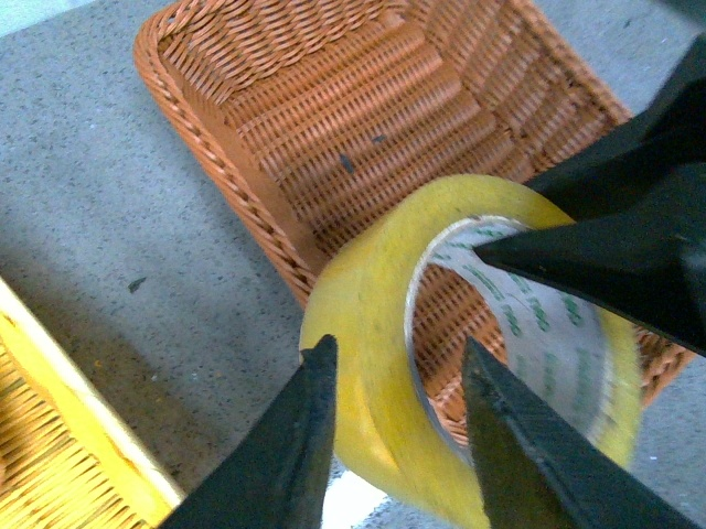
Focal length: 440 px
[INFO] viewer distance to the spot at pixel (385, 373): 108 mm
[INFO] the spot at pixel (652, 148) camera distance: 133 mm
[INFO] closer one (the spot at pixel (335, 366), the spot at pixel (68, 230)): the spot at pixel (335, 366)
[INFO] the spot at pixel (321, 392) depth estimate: 79 mm
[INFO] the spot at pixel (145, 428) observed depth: 255 mm
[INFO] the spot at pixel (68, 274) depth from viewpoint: 274 mm
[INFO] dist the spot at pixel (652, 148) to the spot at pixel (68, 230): 313 mm
